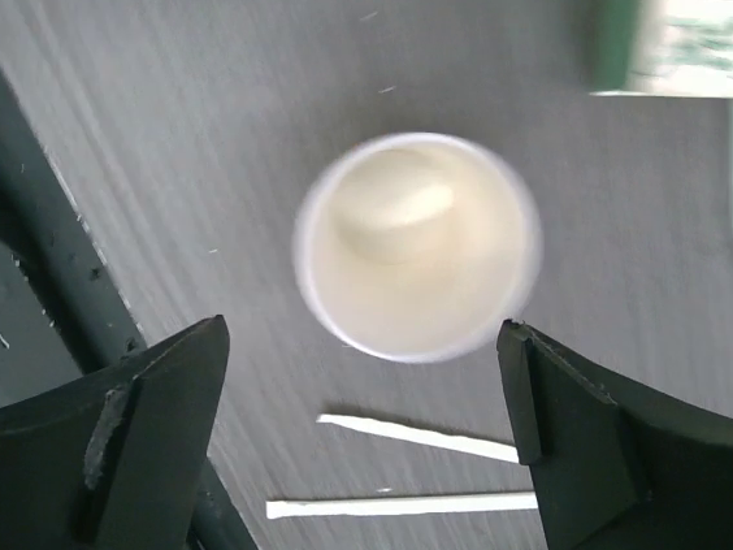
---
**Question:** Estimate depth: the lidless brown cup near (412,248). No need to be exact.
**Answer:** Roughly 281mm from the viewpoint.

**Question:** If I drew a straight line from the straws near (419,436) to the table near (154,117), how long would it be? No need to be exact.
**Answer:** Around 240mm.

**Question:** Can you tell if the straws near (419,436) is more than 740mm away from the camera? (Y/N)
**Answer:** N

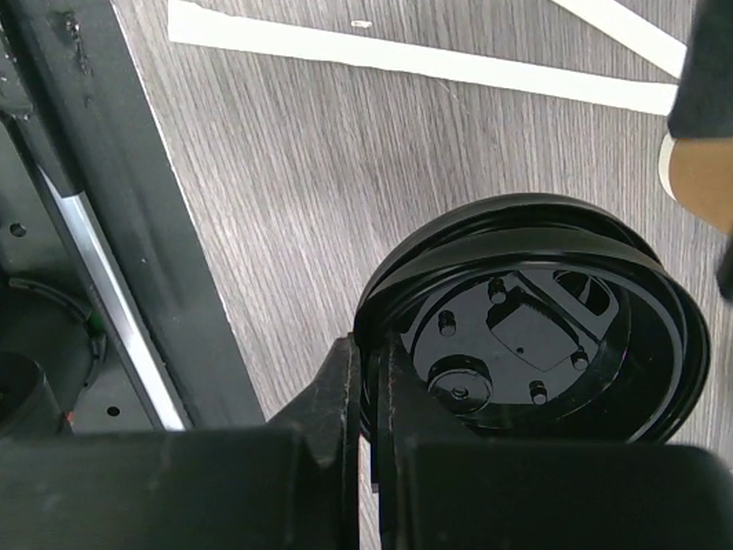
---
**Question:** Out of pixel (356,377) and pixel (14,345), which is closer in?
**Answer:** It's pixel (356,377).

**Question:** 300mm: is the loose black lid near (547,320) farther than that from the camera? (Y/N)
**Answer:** N

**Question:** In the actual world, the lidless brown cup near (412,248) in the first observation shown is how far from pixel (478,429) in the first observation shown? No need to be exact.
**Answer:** That's roughly 133mm.

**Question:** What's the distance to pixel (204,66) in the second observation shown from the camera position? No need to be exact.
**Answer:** The camera is 231mm from pixel (204,66) in the second observation shown.

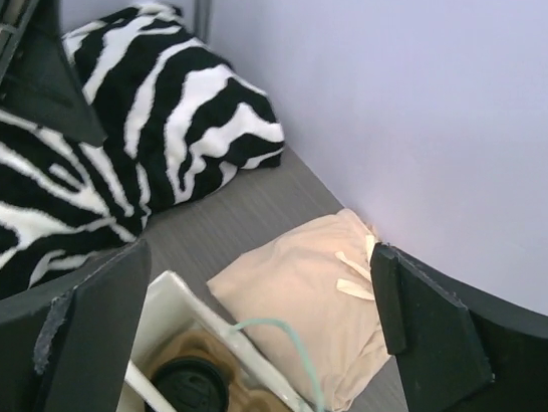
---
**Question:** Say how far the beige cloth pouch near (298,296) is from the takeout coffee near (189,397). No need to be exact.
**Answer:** Close to 229mm.

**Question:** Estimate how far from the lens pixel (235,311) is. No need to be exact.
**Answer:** Roughly 576mm from the viewpoint.

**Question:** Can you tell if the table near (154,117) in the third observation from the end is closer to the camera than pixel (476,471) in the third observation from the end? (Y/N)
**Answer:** Y

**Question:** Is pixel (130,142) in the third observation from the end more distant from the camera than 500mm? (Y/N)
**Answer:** N

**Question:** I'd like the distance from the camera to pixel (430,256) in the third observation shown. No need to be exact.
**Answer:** Its depth is about 618mm.

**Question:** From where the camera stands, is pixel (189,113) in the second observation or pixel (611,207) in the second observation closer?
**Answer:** That would be pixel (189,113) in the second observation.

